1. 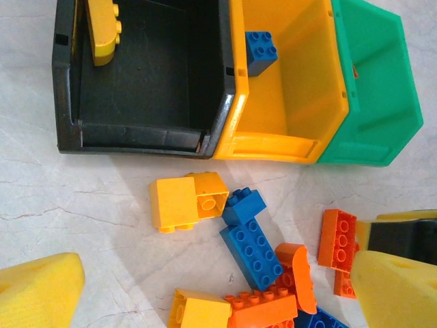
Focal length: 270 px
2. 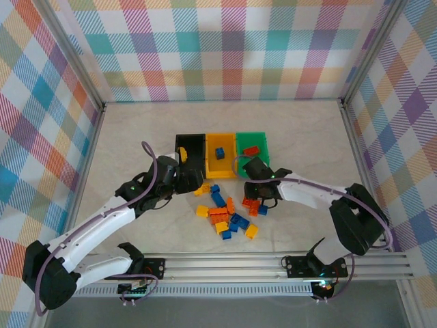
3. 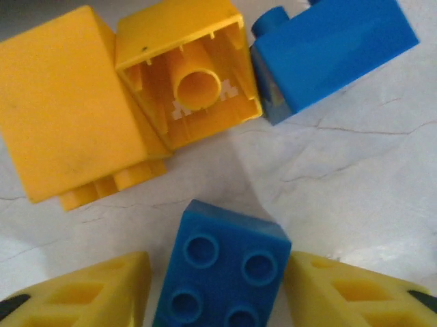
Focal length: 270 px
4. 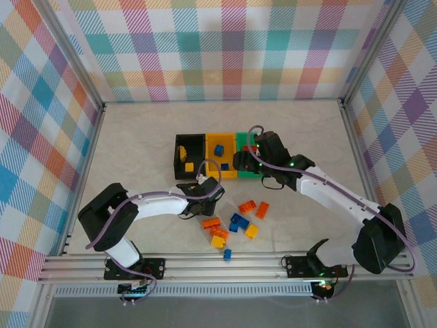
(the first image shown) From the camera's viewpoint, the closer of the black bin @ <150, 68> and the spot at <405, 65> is the black bin @ <150, 68>.
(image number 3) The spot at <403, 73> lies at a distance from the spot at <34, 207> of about 13.6 centimetres.
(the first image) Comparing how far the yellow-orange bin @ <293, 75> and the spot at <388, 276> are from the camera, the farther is the yellow-orange bin @ <293, 75>.
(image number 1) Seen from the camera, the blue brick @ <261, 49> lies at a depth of 26.7 centimetres.
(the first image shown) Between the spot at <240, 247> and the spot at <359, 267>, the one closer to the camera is the spot at <359, 267>.
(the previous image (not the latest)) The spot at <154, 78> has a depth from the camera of 8.1 centimetres.
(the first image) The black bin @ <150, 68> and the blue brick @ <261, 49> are 11.1 centimetres apart.
